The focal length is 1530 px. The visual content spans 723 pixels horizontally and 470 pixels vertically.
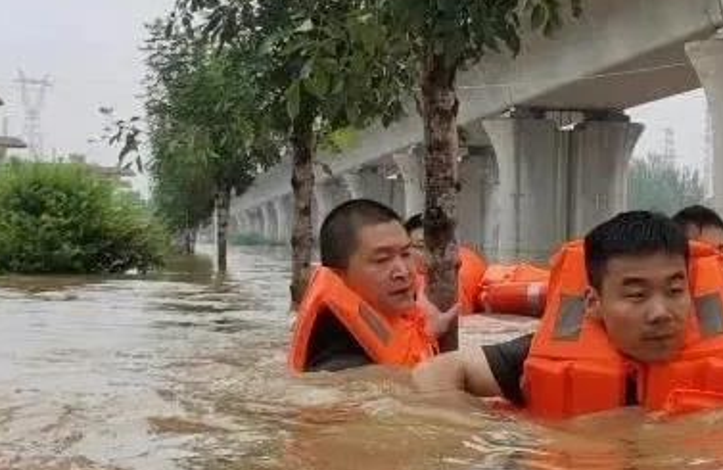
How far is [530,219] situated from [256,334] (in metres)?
19.6

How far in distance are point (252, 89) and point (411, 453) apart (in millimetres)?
7637

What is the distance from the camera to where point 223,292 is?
1943 centimetres

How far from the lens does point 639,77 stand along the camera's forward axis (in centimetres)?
2581

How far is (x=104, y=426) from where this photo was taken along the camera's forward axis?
5.87 metres

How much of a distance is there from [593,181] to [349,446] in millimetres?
26844

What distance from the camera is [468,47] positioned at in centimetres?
766

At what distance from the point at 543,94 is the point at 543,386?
23.0 metres

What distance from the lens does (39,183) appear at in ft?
75.5

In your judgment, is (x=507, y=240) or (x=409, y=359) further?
(x=507, y=240)

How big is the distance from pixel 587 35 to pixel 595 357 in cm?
1914

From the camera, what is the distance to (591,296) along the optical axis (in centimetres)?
550

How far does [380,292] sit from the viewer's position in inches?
271

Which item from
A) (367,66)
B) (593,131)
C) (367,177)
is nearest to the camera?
(367,66)

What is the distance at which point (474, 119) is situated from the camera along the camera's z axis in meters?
32.6

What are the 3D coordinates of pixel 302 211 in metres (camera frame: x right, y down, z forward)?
(-0.65, -0.25, 16.77)

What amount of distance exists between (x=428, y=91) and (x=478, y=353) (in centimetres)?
231

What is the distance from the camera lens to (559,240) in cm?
3075

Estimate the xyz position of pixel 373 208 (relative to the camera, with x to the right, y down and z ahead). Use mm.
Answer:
(52, -122, 6921)

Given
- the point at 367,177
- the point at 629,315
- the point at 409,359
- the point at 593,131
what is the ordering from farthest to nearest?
the point at 367,177, the point at 593,131, the point at 409,359, the point at 629,315

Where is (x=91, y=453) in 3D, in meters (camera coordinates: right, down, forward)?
(-0.89, 0.71, 5.06)

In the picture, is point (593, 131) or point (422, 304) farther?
point (593, 131)
